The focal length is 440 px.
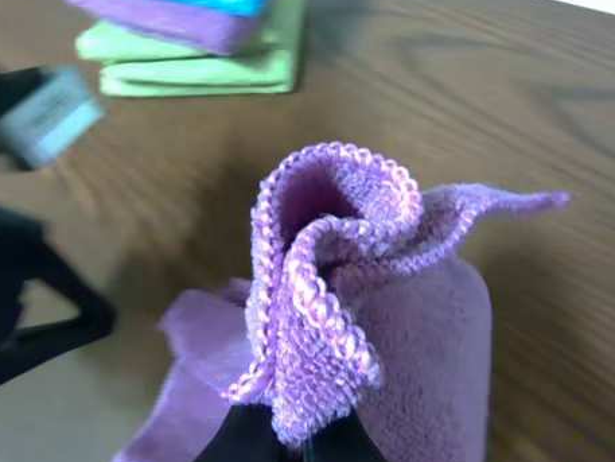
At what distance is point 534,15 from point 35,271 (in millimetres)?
378

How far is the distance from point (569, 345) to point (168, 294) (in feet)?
0.721

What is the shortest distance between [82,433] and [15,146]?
160 mm

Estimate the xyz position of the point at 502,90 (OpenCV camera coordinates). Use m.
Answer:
(0.135, -0.097, 0.306)

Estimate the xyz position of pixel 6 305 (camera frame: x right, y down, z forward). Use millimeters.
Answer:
(-98, 24, 137)

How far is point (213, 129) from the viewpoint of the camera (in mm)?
329

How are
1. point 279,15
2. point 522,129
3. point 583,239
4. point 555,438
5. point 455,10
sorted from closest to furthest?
point 555,438
point 583,239
point 522,129
point 279,15
point 455,10

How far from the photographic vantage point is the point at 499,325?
8.99 inches

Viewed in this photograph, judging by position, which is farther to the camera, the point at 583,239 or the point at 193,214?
the point at 193,214

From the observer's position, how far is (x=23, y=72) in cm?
16.7

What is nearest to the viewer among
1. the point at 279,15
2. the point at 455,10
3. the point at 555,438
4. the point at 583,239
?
the point at 555,438

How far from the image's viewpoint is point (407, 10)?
366 millimetres

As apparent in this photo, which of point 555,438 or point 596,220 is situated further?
point 596,220

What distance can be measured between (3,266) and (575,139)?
1.012ft

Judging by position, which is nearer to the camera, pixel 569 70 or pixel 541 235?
pixel 541 235

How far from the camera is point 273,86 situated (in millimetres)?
331

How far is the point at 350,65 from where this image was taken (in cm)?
34.2

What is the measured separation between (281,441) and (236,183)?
0.250 metres

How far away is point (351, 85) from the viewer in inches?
13.01

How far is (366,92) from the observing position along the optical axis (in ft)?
1.066

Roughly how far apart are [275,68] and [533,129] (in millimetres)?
182

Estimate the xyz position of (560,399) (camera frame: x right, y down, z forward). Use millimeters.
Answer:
(118, 78, 208)

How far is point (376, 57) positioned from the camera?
343mm
